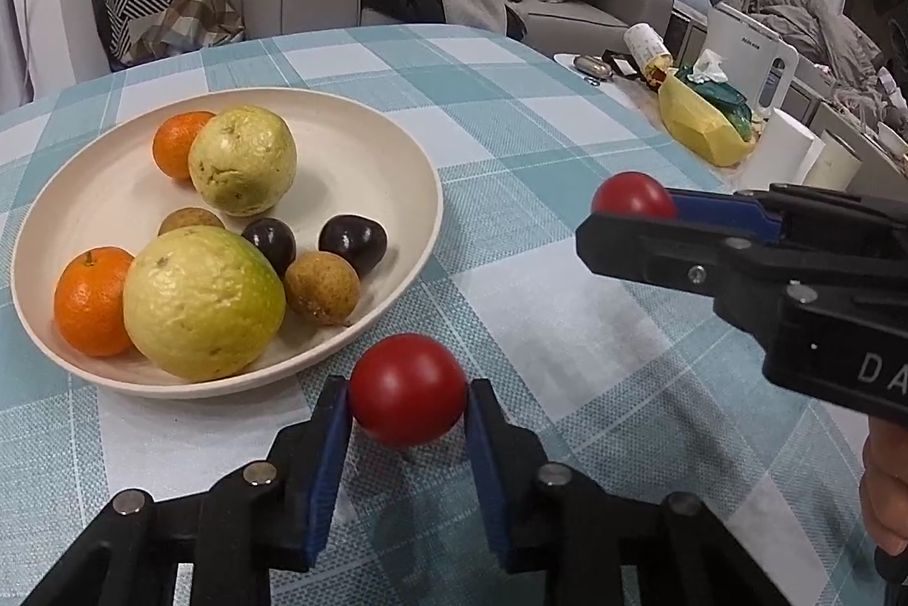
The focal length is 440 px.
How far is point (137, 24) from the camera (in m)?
1.137
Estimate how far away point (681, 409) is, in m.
0.150
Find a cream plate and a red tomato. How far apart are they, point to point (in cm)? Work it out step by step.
Cream plate: pixel (361, 163), depth ≈ 22.5 cm
Red tomato: pixel (409, 387), depth ≈ 10.7 cm
Gap in the image plane ≈ 8.9 cm
Depth gap = 22.5 − 10.7 = 11.8 cm
Straight-line distance = √(gap in the image plane² + depth gap²) = √(8.9² + 11.8²) = 14.8 cm
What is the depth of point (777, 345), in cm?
6.4
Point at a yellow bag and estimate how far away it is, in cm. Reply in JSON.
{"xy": [691, 118], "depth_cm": 48.5}
